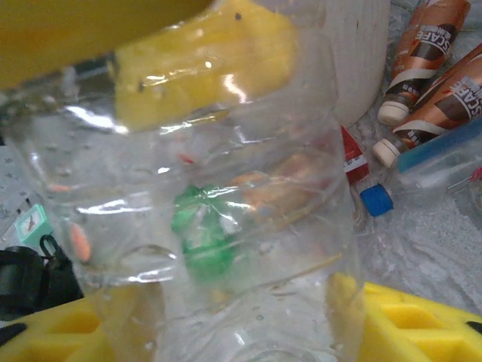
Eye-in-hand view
[request] Is the blue cap near column 375, row 197 situated farther than 400mm from the tips of the gripper's fingers, straight-line?
1. Yes
2. No
[reply] 2.
[request] To line up with the white cap near column 392, row 112, should the gripper sidestep left or right?
1. right
2. left
[reply] 1.
[request] Judging by the image, which way, down or up, should the white cap near column 392, row 112 go to reach the blue cap near column 375, row 197?
1. down
2. up
[reply] 1.
[request] Is a 600mm forward movement of the gripper going to overshoot the white cap near column 392, row 112 with the fingertips?
1. No
2. Yes
[reply] 2.
